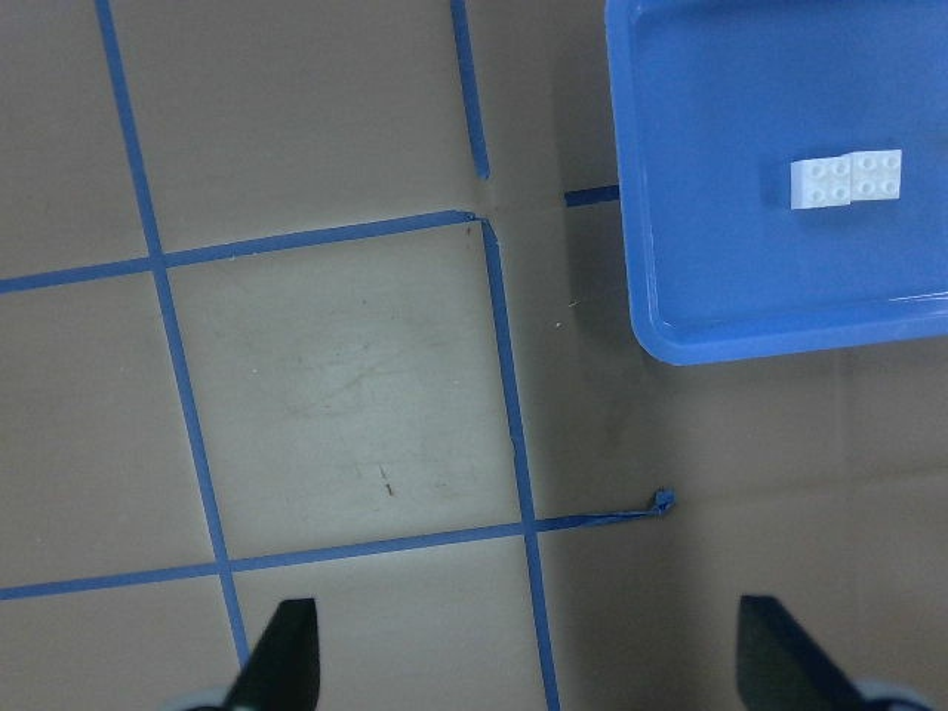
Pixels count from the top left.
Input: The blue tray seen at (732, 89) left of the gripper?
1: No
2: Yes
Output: 1: No
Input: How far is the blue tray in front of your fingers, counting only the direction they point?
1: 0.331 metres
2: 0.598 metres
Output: 1: 0.331 metres
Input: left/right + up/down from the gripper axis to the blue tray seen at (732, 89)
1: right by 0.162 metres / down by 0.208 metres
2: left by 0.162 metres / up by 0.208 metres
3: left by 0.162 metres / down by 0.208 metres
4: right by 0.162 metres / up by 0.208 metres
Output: 4: right by 0.162 metres / up by 0.208 metres
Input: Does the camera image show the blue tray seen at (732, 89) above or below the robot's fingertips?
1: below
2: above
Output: 2: above
